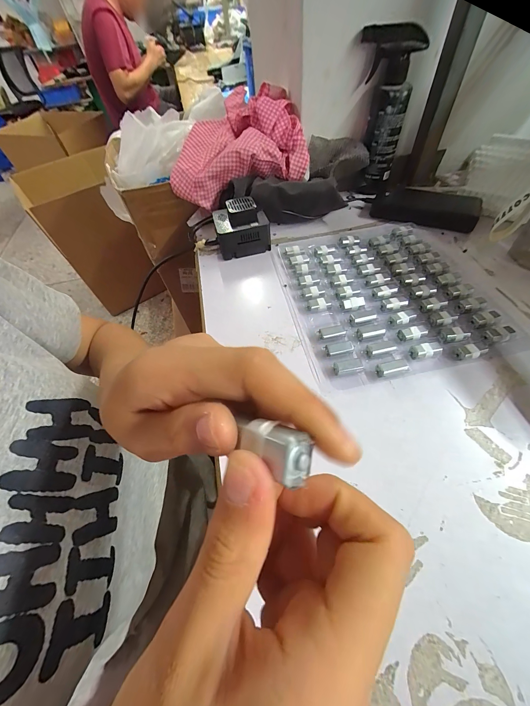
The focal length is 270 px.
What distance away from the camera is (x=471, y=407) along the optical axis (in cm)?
25.3

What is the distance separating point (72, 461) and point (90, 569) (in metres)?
0.068

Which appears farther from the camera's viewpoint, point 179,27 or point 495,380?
point 179,27

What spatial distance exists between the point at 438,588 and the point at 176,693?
0.655 ft

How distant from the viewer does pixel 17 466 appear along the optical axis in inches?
6.22

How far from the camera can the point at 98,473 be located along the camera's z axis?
19.6cm

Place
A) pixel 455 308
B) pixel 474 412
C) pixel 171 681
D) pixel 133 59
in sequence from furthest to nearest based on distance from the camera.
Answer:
1. pixel 133 59
2. pixel 455 308
3. pixel 474 412
4. pixel 171 681

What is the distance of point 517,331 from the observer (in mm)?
289

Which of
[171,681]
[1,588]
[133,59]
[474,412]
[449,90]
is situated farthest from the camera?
[133,59]

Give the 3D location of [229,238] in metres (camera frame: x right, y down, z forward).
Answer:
(-0.052, -0.167, 0.389)

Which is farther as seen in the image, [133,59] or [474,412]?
[133,59]

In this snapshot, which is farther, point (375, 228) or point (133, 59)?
point (133, 59)

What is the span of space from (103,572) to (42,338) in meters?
0.187

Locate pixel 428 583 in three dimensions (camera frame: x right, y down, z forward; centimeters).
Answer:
(11.2, 15.9, 18.4)

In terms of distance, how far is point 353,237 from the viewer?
0.402 metres

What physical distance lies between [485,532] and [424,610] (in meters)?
0.072

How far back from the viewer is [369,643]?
0.063 meters

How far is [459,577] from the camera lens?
0.185 metres

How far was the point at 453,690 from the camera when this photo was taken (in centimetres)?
15.6

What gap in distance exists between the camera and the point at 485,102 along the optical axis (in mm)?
461

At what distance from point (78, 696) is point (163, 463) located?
222 mm

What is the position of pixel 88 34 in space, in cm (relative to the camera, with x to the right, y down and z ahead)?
(-85.7, -154.5, 129.6)

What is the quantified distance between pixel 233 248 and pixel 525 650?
0.464 meters
